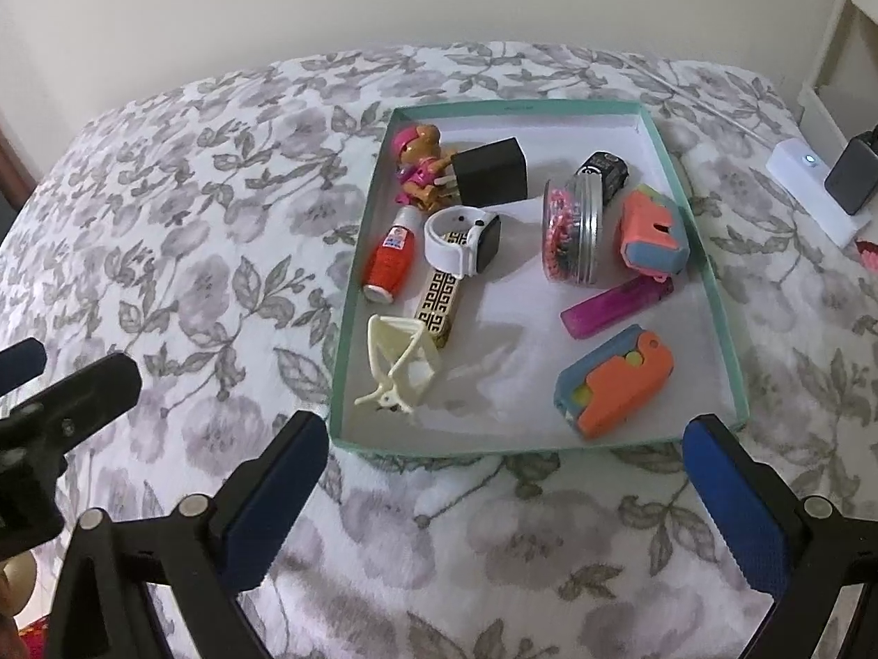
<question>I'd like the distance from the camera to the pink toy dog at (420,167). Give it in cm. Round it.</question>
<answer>Depth: 32 cm.</answer>
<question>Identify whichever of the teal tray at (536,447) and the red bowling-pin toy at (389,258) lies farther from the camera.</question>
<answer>Looks like the red bowling-pin toy.</answer>
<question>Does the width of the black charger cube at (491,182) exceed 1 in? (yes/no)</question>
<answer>yes</answer>
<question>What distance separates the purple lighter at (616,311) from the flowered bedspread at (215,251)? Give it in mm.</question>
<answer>~335 mm</answer>
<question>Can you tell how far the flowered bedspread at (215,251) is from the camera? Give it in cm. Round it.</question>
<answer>32 cm from the camera.</answer>
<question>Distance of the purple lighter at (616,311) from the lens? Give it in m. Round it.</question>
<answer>About 0.27 m.</answer>
